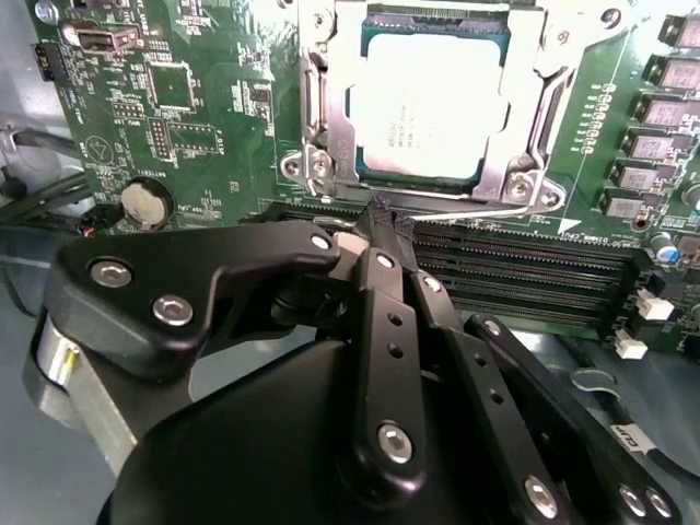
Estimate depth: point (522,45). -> approximately 12.2 centimetres
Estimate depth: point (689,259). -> approximately 15.3 centimetres
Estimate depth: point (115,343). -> approximately 6.7 centimetres
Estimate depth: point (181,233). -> approximately 9.0 centimetres
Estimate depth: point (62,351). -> approximately 7.1 centimetres
